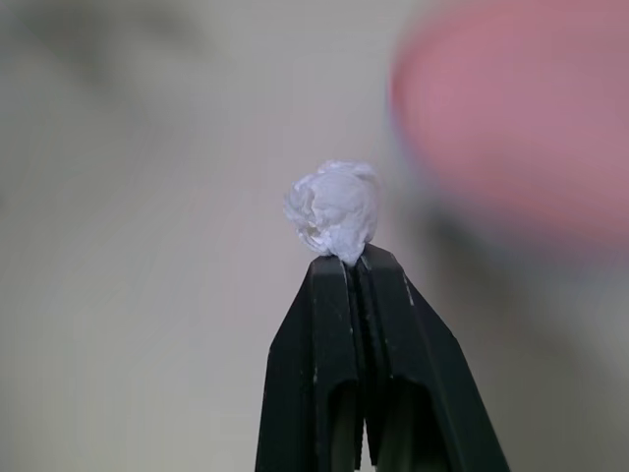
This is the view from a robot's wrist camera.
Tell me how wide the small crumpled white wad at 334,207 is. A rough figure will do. The small crumpled white wad at 334,207: about 1 inch.
